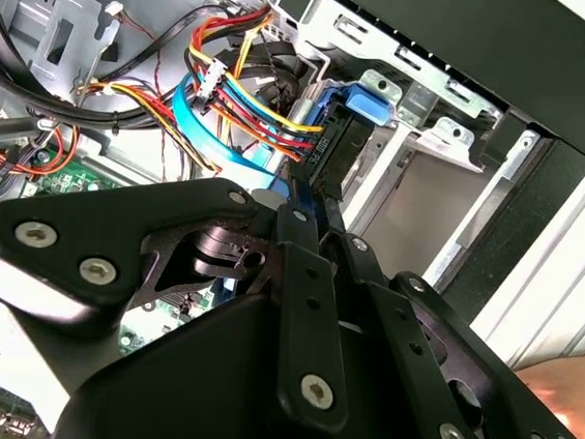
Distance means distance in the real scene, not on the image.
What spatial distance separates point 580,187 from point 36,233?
39.5 centimetres

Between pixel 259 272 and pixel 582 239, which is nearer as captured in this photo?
pixel 259 272

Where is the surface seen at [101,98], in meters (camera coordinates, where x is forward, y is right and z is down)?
(0.302, -0.143, -0.090)

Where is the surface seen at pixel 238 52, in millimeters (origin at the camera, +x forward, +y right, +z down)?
(238, -31, -97)

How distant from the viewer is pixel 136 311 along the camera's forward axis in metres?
0.341

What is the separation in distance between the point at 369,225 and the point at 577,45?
0.685 feet

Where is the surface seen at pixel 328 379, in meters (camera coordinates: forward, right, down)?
(0.068, 0.006, 0.027)

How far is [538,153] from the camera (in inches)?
6.16

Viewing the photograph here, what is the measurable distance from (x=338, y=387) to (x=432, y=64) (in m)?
0.124

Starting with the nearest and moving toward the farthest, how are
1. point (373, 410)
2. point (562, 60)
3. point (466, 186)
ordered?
point (373, 410) < point (562, 60) < point (466, 186)

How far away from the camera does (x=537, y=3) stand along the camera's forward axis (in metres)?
0.140

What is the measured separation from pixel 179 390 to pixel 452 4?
144mm

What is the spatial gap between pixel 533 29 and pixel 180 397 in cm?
15.8

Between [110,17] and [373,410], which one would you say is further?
[110,17]

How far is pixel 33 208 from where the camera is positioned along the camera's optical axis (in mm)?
73

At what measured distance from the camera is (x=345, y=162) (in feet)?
0.565

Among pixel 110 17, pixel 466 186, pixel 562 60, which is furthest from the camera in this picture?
pixel 110 17

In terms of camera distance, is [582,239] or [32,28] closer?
[32,28]

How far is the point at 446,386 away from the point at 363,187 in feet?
0.348

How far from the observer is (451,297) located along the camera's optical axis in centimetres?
16.8

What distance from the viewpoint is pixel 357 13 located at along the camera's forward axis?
14.2cm

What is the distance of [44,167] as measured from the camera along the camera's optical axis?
0.285m

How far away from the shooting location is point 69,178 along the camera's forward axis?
0.307 metres
